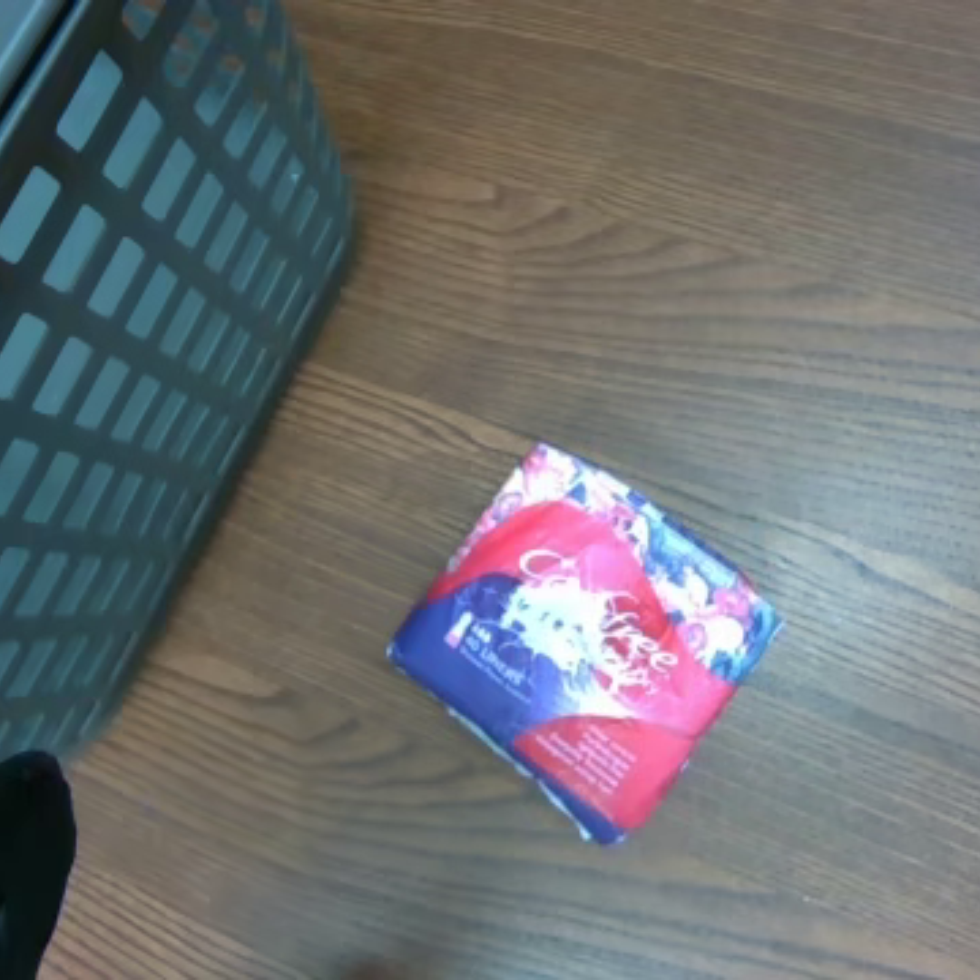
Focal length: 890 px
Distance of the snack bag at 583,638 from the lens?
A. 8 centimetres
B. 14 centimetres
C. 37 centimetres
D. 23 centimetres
C
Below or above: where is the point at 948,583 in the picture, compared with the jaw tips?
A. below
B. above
B
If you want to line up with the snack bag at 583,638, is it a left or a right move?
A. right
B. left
A
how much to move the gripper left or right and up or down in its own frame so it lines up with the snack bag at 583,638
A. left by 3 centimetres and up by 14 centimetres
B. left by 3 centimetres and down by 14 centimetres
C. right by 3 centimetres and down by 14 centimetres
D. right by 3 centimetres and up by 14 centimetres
C
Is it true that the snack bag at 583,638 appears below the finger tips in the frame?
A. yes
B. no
B
